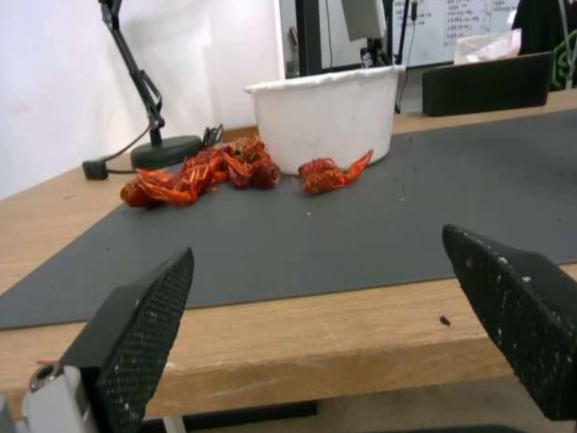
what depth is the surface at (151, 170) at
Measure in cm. 56.0 cm.
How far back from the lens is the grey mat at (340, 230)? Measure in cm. 25.3 cm.
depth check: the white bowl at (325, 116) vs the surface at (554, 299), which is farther The white bowl at (325, 116).
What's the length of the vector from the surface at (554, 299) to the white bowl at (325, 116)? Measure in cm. 29.8 cm.
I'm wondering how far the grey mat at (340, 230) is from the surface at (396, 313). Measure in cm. 9.6 cm.
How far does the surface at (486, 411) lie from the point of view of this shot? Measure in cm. 97.1 cm.
